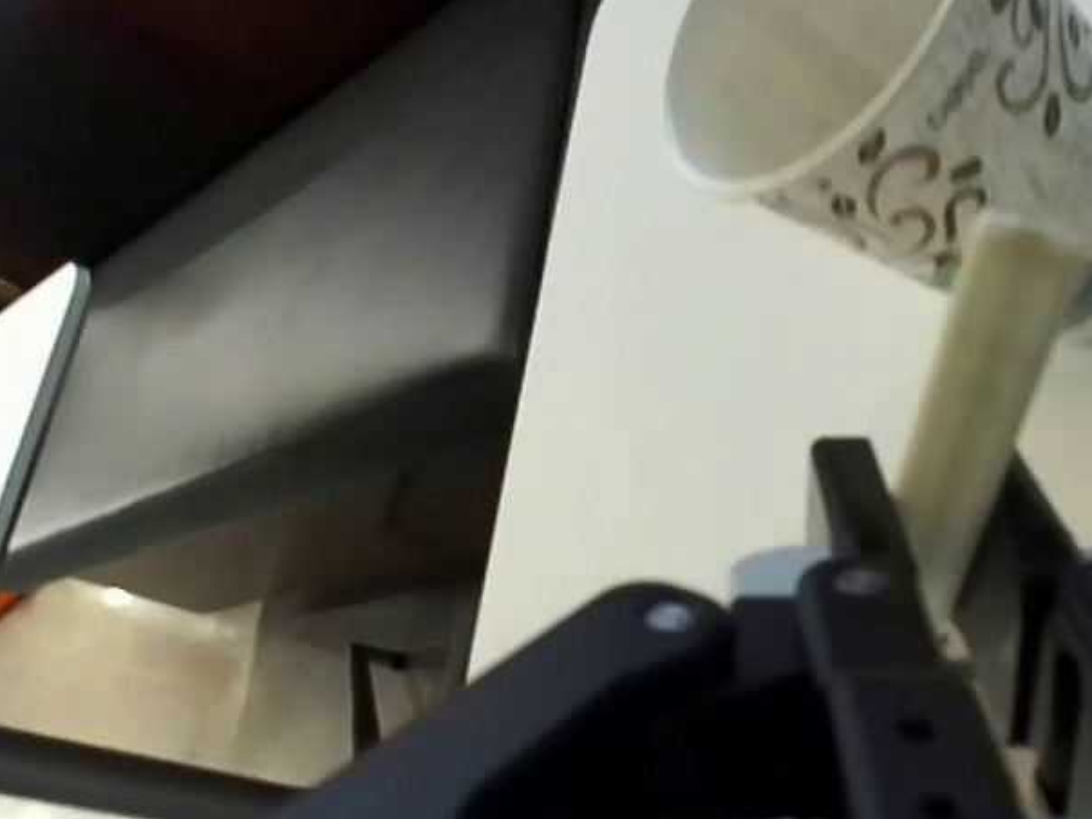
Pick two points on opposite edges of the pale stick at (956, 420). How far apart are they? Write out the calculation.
Physical size ≈ 1.1 cm
Endpoints: (919, 406), (1015, 443)
Size in the image = √((1015 − 919)² + (443 − 406)²) = 103 px
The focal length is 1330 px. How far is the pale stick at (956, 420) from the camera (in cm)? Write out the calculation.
Depth = focal length × physical size / size in the image = 1330 × 1.1 / 103 = 14.2 cm
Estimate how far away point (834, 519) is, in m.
0.147
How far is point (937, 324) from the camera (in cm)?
37.9
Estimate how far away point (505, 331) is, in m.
1.119
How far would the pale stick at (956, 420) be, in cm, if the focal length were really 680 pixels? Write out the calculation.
Depth = focal length × physical size / size in the image = 680 × 1.1 / 103 = 7.3 cm
